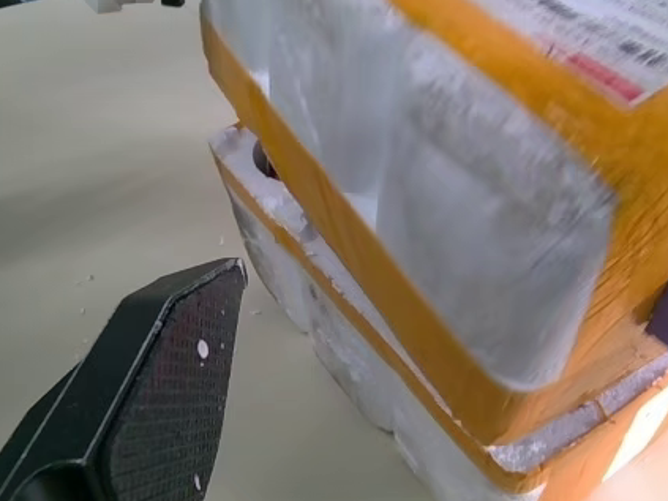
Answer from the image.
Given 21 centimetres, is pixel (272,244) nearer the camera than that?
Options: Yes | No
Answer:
No
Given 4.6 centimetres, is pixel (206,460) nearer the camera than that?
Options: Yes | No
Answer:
No
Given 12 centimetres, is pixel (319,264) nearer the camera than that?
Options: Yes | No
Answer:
No
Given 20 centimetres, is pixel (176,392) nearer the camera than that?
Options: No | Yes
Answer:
Yes
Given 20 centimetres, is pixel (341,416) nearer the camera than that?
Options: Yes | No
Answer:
No
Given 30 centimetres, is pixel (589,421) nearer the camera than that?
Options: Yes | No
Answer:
Yes
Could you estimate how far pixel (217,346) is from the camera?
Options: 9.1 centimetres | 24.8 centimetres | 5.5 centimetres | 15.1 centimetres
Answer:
9.1 centimetres
